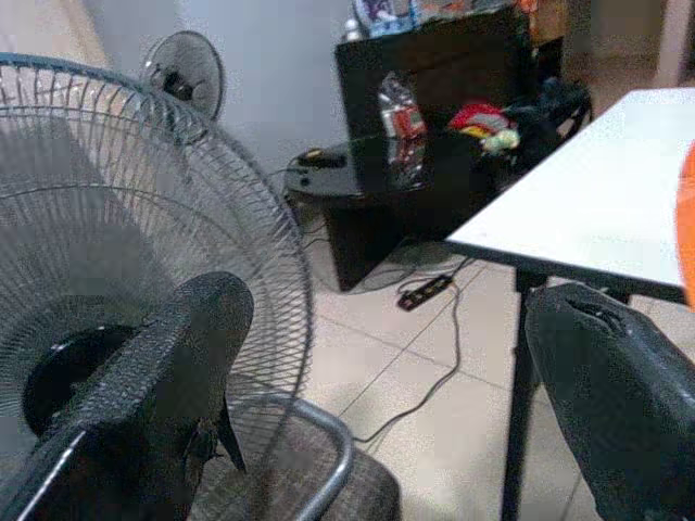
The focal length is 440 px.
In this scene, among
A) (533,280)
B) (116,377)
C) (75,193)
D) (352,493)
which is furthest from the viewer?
(352,493)

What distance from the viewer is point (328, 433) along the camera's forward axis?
23.16 inches

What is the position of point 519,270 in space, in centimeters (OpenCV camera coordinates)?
(16.1, 1.0, 42.6)

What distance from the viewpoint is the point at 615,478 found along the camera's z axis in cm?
7.0

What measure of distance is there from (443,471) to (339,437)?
17.35 inches

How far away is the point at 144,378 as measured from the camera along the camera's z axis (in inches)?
2.41

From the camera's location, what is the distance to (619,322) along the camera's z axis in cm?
7.4

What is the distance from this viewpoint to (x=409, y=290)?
1.448m

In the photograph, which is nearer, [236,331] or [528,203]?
[236,331]

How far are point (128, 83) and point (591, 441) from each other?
0.302m

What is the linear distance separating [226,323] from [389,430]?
1009 mm

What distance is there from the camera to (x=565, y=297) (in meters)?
0.086

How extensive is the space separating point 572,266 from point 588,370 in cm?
35.2

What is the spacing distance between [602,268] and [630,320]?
0.358 m

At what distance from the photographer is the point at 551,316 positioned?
0.088 m

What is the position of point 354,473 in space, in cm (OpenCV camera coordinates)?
(0.4, 26.2, 54.2)

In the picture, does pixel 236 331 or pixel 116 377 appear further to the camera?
pixel 236 331

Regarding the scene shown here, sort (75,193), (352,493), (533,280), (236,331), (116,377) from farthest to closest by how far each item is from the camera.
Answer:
(352,493), (533,280), (75,193), (236,331), (116,377)

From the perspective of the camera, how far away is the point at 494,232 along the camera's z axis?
18.41 inches

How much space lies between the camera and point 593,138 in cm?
67.3

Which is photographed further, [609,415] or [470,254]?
[470,254]

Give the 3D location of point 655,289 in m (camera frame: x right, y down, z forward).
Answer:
(0.243, 0.023, 0.353)

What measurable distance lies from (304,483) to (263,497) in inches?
2.00
